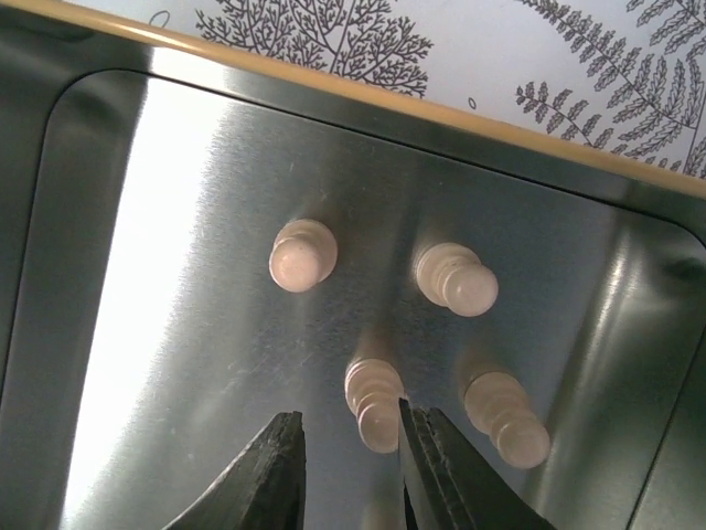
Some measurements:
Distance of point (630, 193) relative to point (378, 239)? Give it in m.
0.062 metres.
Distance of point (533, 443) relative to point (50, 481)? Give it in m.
0.130 metres.
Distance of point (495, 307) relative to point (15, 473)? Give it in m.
0.140 metres.
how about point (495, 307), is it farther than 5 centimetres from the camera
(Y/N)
Y.
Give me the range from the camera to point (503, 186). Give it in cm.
12.1 centimetres.
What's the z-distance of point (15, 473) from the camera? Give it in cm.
13.0 centimetres.
